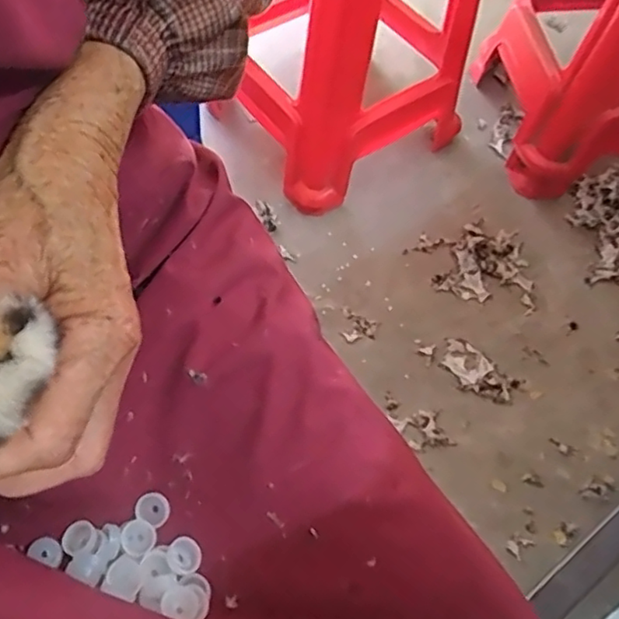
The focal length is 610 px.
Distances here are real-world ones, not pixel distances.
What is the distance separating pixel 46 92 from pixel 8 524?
20.1cm

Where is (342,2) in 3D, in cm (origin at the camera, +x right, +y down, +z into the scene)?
(4.4, -42.8, 85.8)

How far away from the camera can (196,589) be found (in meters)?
0.28

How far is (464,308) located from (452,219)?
0.584ft

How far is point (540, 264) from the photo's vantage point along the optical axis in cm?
112.7

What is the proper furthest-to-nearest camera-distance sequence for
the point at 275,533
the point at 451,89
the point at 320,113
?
the point at 451,89
the point at 320,113
the point at 275,533

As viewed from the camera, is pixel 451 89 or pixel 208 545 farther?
pixel 451 89

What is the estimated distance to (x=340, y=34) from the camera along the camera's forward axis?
0.89 metres

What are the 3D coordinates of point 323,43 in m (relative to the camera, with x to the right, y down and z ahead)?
(0.019, -0.399, 0.918)

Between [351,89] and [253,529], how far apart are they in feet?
2.69

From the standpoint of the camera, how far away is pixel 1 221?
19.5cm

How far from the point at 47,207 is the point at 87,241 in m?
0.02

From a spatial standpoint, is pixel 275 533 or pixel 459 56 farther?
pixel 459 56

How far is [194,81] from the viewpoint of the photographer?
0.29 m

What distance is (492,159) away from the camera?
1.26 meters

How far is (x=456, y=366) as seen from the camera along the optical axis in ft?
3.35

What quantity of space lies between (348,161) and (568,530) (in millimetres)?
669

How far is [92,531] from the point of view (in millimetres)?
292

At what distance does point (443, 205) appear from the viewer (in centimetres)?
117.3

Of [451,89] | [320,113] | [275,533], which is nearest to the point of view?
[275,533]

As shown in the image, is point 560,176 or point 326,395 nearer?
point 326,395

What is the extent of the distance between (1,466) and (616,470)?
97.2 centimetres

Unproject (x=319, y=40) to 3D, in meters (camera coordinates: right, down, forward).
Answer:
(0.012, -0.403, 0.919)
